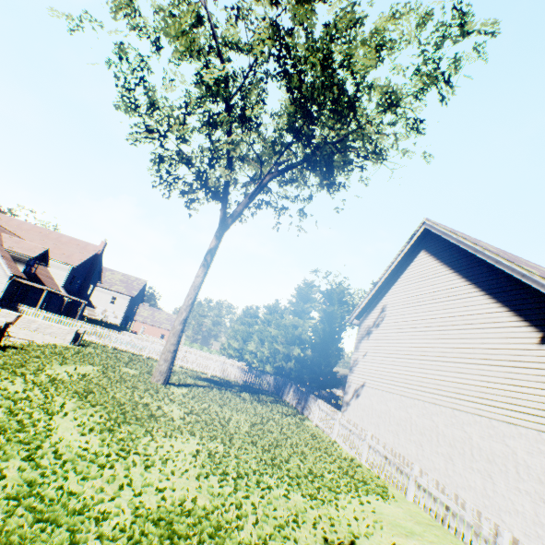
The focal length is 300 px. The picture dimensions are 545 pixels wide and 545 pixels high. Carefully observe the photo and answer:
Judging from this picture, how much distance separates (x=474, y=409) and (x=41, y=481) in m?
10.7

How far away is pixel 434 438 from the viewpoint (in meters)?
9.87

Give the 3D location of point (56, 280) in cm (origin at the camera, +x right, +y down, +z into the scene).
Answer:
(-2643, 108, 3573)

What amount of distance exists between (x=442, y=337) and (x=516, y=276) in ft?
11.3

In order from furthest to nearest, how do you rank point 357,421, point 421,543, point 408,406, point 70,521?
1. point 357,421
2. point 408,406
3. point 421,543
4. point 70,521

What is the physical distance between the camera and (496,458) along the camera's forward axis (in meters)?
7.90

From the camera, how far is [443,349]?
35.6ft

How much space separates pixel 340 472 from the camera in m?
8.14

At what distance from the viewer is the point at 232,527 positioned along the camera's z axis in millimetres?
4314

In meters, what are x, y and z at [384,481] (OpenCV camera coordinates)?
(3.35, 6.30, 8.75)

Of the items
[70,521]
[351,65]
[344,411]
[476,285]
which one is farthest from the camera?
[344,411]

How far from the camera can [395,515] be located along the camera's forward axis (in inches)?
253

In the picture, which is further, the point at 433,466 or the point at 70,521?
the point at 433,466

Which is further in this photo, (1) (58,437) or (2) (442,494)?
(2) (442,494)

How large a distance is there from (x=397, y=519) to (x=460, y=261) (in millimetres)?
9029

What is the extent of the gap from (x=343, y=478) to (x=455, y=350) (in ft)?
19.1

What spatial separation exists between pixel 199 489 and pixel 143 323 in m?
74.1

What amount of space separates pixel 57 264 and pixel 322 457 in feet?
130

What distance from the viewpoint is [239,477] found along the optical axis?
19.9 ft

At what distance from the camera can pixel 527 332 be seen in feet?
27.2

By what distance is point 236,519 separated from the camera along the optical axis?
461cm

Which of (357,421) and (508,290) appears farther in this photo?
(357,421)

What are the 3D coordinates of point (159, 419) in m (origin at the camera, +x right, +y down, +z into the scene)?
(-3.15, 4.12, 8.11)
